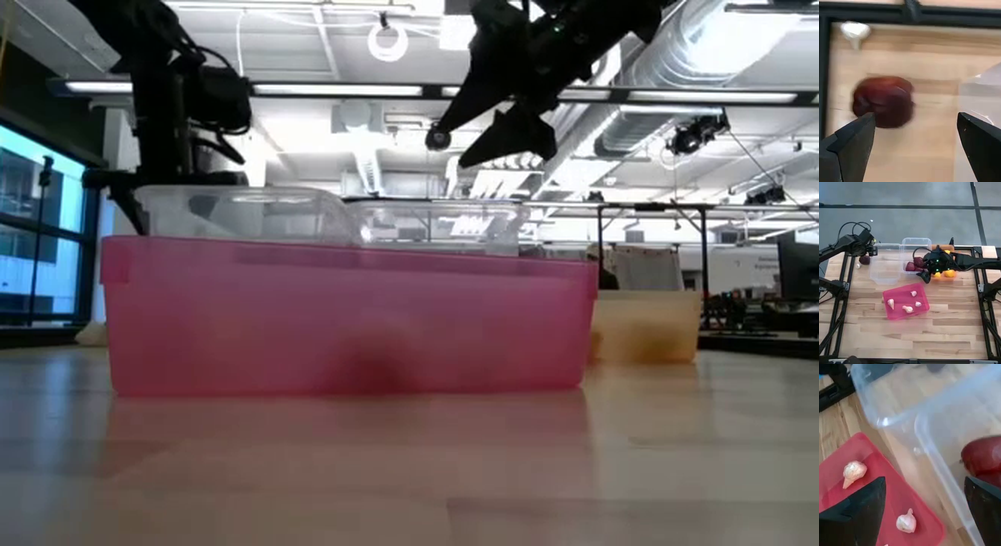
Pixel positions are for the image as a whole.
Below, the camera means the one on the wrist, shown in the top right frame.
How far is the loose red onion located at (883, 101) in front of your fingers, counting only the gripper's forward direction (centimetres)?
Around 6.2 cm.
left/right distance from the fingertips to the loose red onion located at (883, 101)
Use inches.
Left 1.2 in.
